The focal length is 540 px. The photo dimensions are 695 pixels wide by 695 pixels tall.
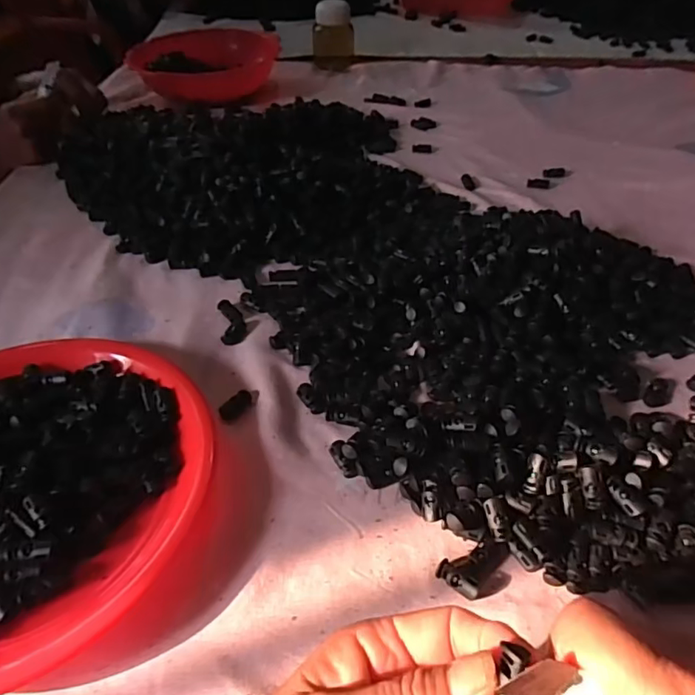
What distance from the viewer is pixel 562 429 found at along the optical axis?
39.2 centimetres

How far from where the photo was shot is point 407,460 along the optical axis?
366mm

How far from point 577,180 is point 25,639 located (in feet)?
2.362

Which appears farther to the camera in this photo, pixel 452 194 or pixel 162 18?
pixel 162 18

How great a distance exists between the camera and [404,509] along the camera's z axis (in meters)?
0.367

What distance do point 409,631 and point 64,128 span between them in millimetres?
773

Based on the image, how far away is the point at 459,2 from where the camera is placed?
1212 mm

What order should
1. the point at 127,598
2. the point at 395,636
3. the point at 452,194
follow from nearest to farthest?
the point at 395,636
the point at 127,598
the point at 452,194

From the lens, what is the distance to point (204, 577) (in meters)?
0.330

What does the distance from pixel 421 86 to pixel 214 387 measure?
2.310ft

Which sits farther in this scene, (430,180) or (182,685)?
(430,180)

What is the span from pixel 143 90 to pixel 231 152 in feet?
1.375

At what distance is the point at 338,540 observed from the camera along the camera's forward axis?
0.351 meters

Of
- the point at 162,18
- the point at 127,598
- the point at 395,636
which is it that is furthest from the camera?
the point at 162,18

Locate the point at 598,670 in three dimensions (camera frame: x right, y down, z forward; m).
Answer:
(0.080, 0.103, 0.171)

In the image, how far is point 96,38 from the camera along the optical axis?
1.281 metres

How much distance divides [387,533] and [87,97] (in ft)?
2.419

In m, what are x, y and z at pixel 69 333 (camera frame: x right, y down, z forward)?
(-0.245, -0.012, 0.475)

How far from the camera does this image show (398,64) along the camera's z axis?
0.982 m

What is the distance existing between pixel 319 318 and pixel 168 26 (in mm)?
1020

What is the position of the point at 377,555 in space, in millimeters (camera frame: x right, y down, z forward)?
(19, 133, 344)

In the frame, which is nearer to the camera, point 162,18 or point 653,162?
point 653,162

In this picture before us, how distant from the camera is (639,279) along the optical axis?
501mm
